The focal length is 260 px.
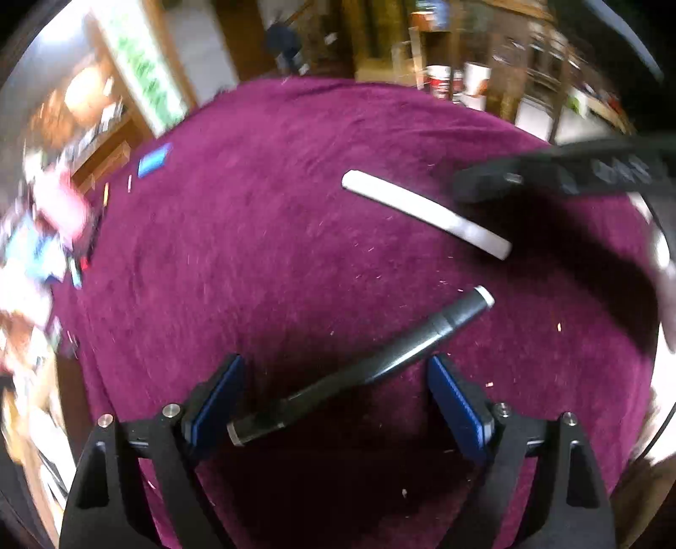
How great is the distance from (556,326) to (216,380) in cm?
17.3

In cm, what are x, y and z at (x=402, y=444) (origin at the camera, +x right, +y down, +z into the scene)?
(3.0, 7.3, 9.9)

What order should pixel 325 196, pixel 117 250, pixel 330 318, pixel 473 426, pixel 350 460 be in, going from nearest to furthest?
pixel 473 426 → pixel 350 460 → pixel 330 318 → pixel 325 196 → pixel 117 250

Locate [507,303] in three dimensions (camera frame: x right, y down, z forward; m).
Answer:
(0.095, 0.011, 0.121)

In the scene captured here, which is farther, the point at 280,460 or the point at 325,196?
the point at 325,196

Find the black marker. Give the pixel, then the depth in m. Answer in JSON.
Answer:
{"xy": [363, 371], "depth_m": 0.111}

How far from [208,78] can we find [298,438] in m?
4.838

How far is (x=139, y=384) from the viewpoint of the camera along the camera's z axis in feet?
0.439

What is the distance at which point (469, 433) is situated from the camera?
6.5 centimetres

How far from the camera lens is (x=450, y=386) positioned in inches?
3.36

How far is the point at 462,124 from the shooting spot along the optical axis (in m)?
0.218

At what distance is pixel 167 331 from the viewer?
5.99 inches

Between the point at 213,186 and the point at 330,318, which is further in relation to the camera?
the point at 213,186

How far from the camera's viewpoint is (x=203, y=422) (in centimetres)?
6.7

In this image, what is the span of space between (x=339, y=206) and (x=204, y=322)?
12.2 cm

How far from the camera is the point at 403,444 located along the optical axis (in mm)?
99

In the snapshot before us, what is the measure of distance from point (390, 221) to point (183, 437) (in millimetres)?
161

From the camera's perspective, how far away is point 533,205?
152 millimetres
